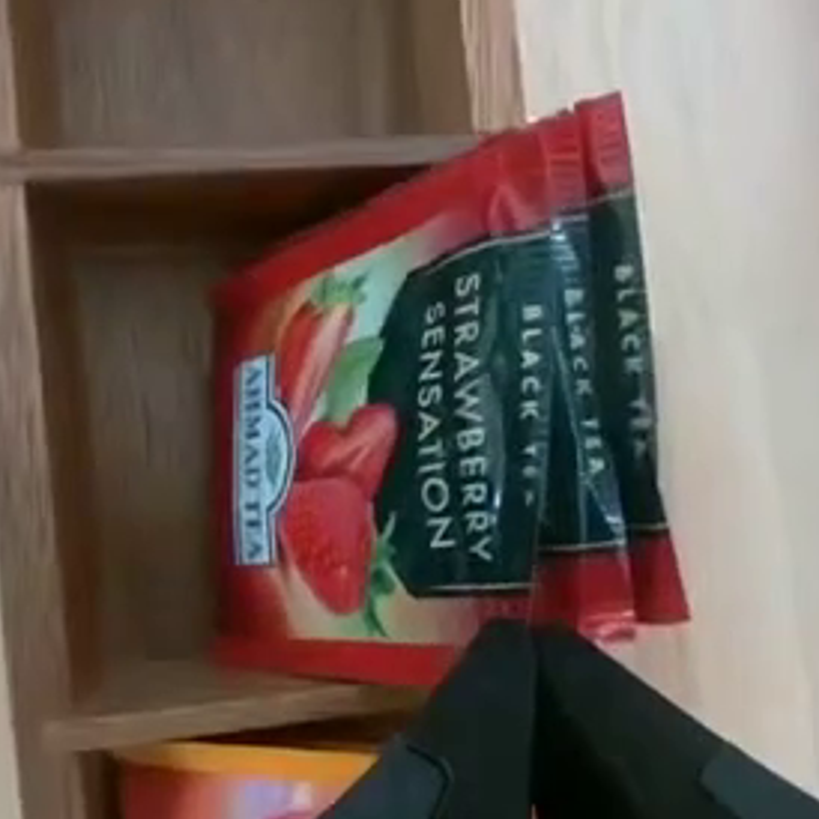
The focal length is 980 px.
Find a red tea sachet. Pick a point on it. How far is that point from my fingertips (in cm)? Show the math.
Where the fingertips would meet: pixel (530, 653), depth ≈ 10.9 cm
Red tea sachet: pixel (381, 345), depth ≈ 13.4 cm
Ahead = object depth - fingertip depth = 13.4 - 10.9 = 2.5 cm
Right of the fingertips ≈ -1.8 cm
Down from the fingertips ≈ -3.8 cm
Total distance = √(ahead² + right² + down²) = √(2.5² + (-1.8)² + (-3.8)²) = 4.9 cm
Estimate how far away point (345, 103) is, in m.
0.181
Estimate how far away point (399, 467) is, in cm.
13.1
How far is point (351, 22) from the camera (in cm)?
18.1
